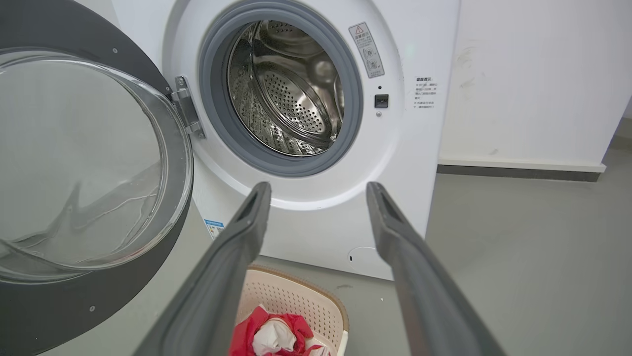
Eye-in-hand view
the machine @ x=306, y=222 camera distance ... 59.7 centimeters
distance between the spot at x=473, y=15 and the machine @ x=306, y=222 ... 81.7 centimeters
camera depth of the spot at x=150, y=81 ... 44.1 centimeters
camera distance difference the spot at x=363, y=343 vs the spot at x=138, y=19 ... 8.4 centimeters
deeper object, the spot at x=473, y=15 vs the spot at x=510, y=115 ... the spot at x=510, y=115
